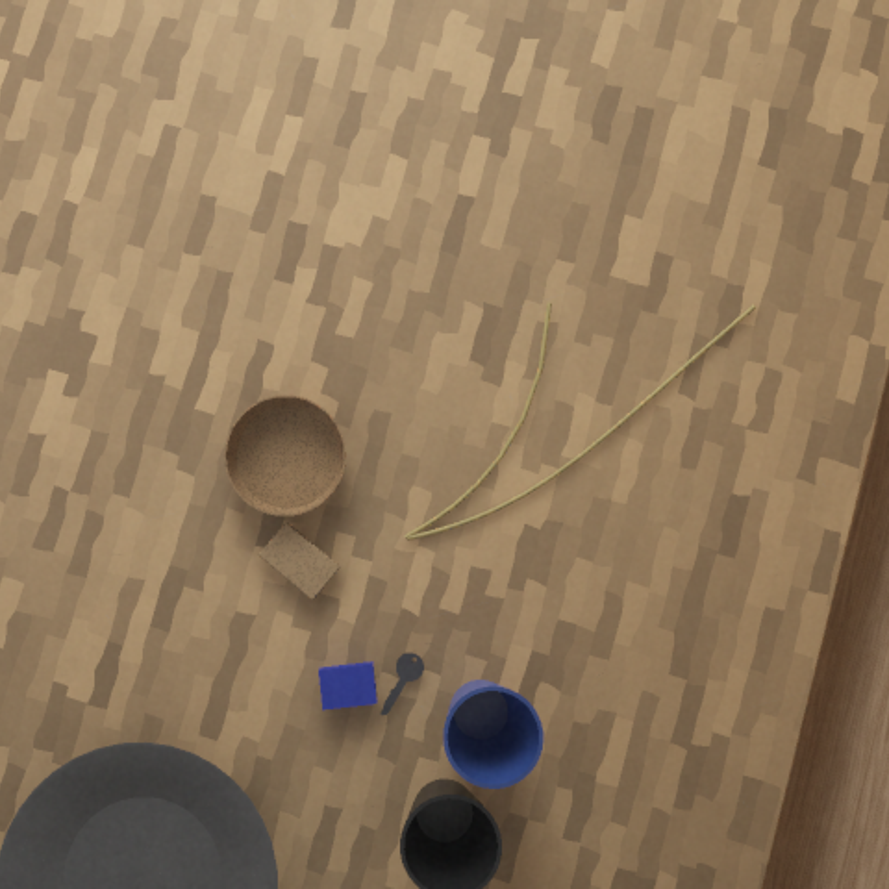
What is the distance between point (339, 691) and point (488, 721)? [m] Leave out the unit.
0.12
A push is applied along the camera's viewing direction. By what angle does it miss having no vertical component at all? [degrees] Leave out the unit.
84
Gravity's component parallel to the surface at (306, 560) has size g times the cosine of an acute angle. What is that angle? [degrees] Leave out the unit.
90
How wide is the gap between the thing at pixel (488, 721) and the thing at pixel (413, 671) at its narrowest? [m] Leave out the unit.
0.03
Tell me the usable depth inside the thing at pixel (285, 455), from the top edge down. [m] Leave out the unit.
0.02
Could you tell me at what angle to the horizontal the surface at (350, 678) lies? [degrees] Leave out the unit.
0
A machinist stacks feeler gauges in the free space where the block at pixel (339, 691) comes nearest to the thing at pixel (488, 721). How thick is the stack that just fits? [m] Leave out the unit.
0.05
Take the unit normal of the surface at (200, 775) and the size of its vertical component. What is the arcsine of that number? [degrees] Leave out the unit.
65
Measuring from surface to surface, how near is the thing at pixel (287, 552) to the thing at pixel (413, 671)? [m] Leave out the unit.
0.08
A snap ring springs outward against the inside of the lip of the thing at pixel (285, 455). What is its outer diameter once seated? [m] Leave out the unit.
0.09
